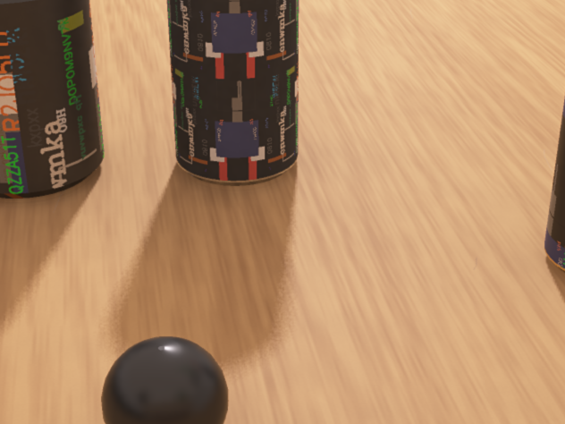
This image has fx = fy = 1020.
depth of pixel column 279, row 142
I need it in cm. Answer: 52.7 centimetres
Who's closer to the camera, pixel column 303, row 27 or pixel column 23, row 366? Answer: pixel column 23, row 366
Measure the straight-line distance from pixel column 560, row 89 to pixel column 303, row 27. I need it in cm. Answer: 20.3 centimetres
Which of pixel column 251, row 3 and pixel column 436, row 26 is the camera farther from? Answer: pixel column 436, row 26
